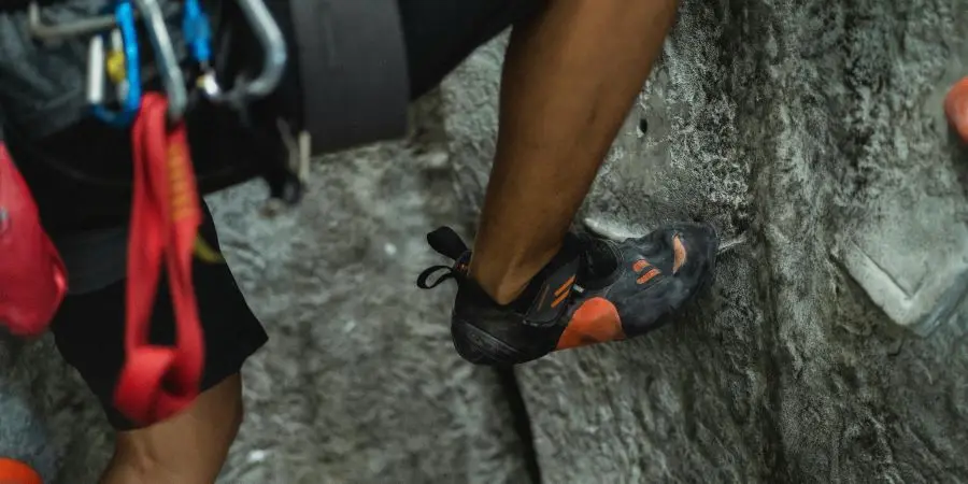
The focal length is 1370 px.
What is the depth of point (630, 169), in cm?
151.4
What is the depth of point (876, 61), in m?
1.153
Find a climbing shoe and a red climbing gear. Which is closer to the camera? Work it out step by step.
Climbing shoe: at (577, 294), depth ≈ 138.9 cm
Red climbing gear: at (146, 254), depth ≈ 93.2 cm
Depths: 93.2 < 138.9
Closer: red climbing gear
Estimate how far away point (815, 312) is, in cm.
123.8
